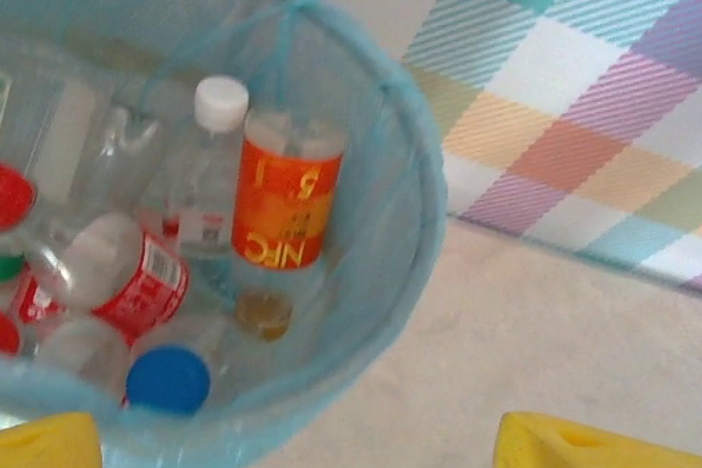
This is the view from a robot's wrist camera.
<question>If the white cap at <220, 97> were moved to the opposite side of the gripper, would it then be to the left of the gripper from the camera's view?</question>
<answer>no</answer>
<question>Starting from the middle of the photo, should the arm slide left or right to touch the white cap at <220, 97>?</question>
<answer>left</answer>
